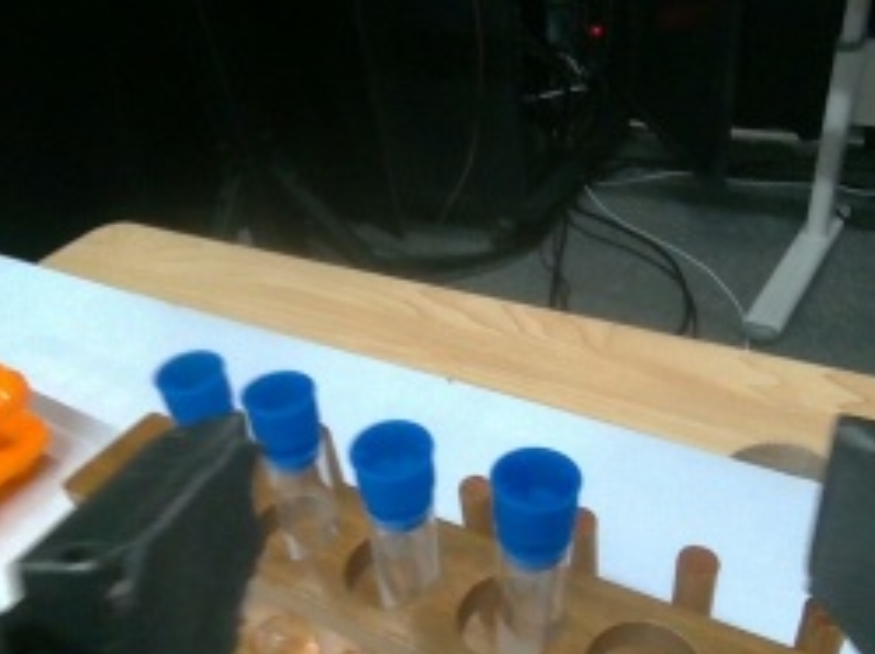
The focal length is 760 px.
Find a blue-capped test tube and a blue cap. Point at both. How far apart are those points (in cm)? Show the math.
Blue-capped test tube: pixel (393, 445), depth: about 15.1 cm
Blue cap: pixel (533, 477), depth: about 14.0 cm
Gap in the image plane: about 2.7 cm
Depth gap = 15.1 - 14.0 = 1.1 cm
Straight-line distance = sqrt(gap in the image plane^2 + depth gap^2) = sqrt(2.7^2 + 1.1^2) = 2.9 cm
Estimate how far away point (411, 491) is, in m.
0.15
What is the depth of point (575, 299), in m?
1.55
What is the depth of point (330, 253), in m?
1.63
